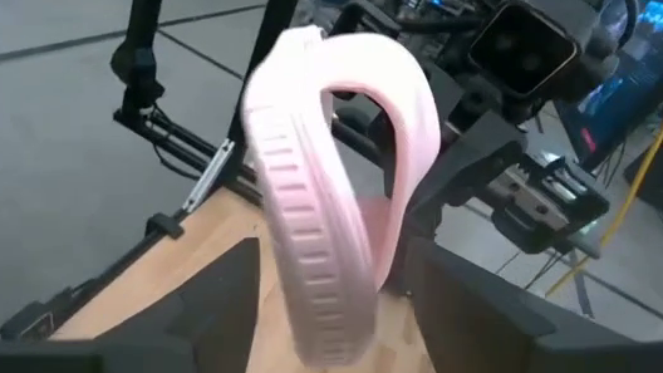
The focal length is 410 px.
> does the spot at pixel (x=613, y=255) sit closer to the lens than the spot at pixel (x=50, y=192) does
No.
> Guess how far the spot at pixel (x=345, y=319) is from the lens.
About 0.11 m.
> Need the farther of the spot at pixel (x=57, y=14) and the spot at pixel (x=460, y=109) from the camera.
The spot at pixel (x=57, y=14).
> When you look at this photo, can you tell me which of the two, the spot at pixel (x=93, y=29) or the spot at pixel (x=58, y=146), is positioned farther away from the camera that took it?
The spot at pixel (x=93, y=29).
> What's the straight distance from the spot at pixel (x=50, y=192) over to the spot at pixel (x=345, y=319)?
About 1.98 m.
